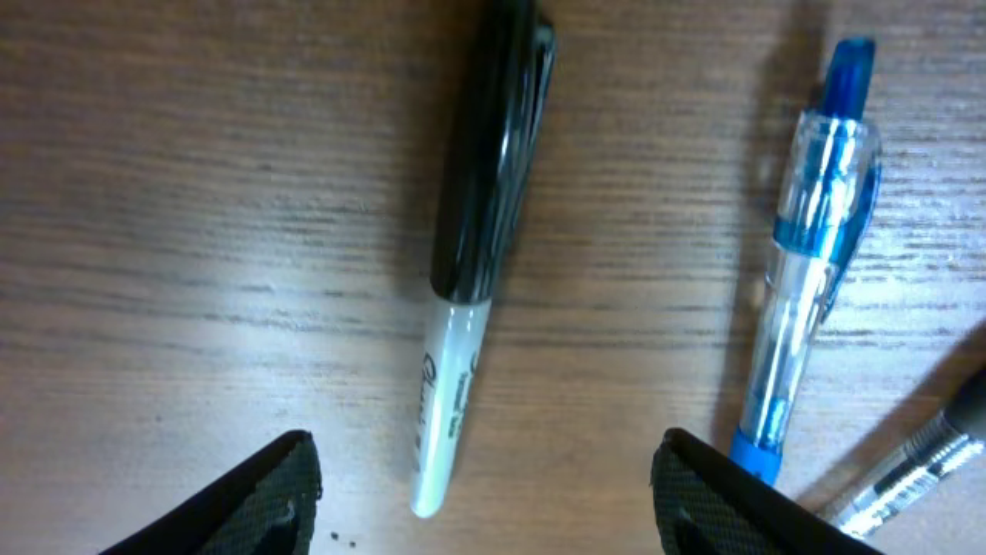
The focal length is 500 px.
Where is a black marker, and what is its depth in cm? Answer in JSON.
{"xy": [504, 87], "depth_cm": 7.2}
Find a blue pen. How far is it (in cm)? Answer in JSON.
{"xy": [829, 190], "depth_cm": 8.0}
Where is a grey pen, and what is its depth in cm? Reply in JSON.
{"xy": [943, 446], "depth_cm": 12.0}
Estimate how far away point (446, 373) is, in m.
0.104
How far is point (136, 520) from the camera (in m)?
0.169
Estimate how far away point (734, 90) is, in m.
0.080
